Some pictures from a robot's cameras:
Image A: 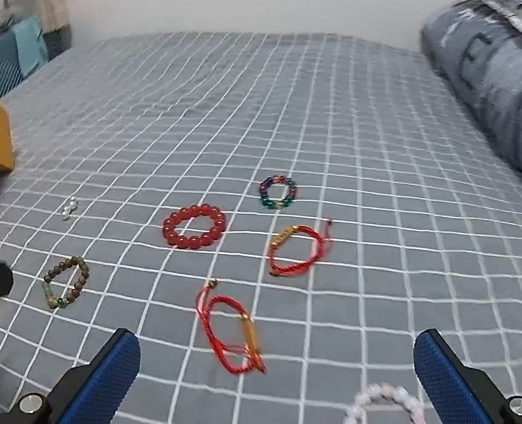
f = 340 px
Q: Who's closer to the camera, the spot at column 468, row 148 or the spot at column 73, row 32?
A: The spot at column 468, row 148
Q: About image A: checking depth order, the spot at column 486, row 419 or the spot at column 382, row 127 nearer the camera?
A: The spot at column 486, row 419
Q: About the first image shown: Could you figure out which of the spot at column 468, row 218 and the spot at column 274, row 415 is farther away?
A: The spot at column 468, row 218
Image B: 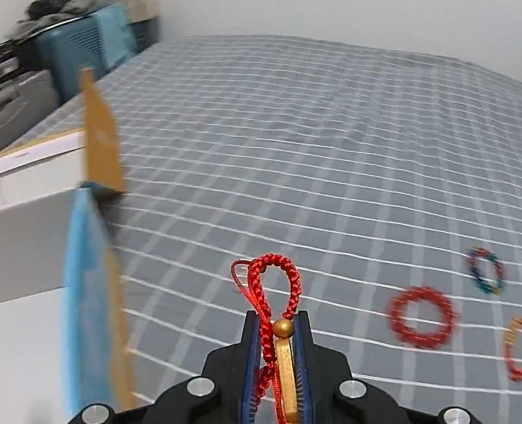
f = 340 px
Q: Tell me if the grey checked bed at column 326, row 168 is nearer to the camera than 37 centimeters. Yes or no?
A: No
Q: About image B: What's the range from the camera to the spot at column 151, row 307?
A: 31.5 centimeters
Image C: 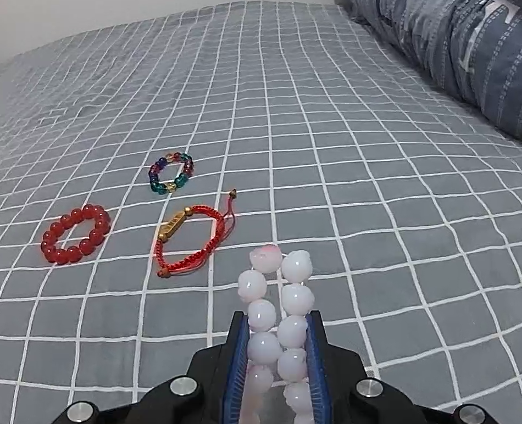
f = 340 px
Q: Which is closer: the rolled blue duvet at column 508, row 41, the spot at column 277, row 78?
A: The rolled blue duvet at column 508, row 41
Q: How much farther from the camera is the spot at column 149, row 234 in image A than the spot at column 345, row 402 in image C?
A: 30.8 centimeters
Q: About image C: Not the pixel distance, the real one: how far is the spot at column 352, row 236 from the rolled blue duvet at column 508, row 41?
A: 37.1 centimeters
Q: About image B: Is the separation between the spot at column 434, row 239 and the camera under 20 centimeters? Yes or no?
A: No
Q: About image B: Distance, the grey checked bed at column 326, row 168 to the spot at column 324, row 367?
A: 46.3 centimeters
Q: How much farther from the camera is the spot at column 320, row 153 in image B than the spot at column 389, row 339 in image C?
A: 36.9 centimeters
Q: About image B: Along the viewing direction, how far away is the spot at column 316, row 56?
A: 94.6 centimeters
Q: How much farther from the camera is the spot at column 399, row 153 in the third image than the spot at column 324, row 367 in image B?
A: 27.4 centimeters
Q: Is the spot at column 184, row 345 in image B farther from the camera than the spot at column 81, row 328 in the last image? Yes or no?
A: Yes
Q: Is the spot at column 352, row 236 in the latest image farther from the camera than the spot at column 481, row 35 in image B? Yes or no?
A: No
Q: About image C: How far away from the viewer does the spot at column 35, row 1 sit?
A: 83.7 centimeters
